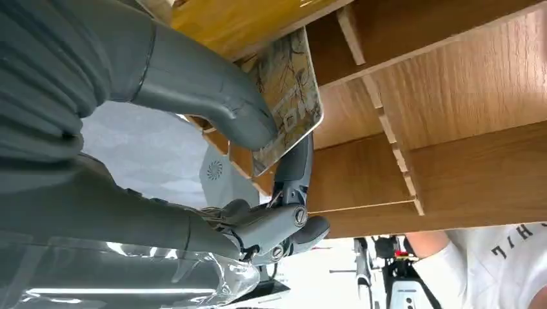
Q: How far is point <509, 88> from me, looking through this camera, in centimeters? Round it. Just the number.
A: 17
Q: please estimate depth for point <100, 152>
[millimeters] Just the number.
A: 2417
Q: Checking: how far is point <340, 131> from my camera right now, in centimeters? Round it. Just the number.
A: 22
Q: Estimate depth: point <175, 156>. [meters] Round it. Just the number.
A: 2.52
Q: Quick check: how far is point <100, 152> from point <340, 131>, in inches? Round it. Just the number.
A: 106
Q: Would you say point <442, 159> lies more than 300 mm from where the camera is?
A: No.
